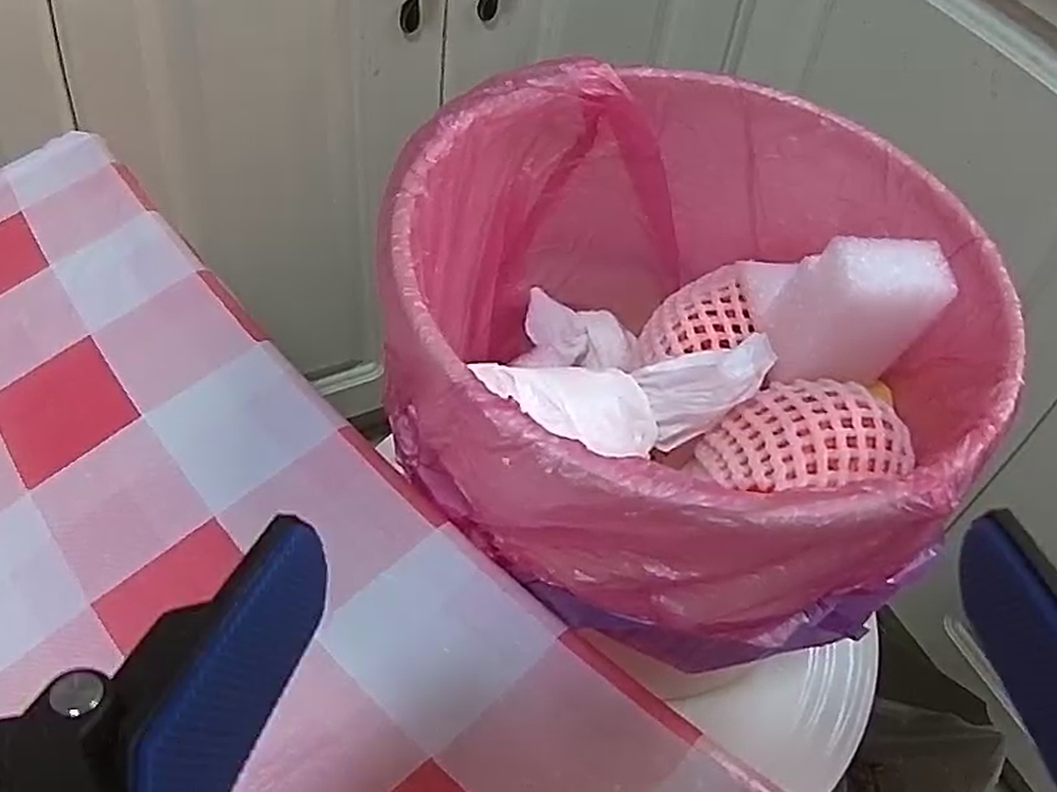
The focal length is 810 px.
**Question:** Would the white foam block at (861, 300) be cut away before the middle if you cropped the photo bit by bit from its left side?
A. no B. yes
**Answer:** A.

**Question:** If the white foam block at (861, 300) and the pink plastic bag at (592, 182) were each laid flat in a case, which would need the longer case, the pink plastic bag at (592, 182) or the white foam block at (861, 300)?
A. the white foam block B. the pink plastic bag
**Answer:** B.

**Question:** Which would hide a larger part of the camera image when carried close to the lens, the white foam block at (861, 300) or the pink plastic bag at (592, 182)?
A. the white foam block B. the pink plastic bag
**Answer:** B.

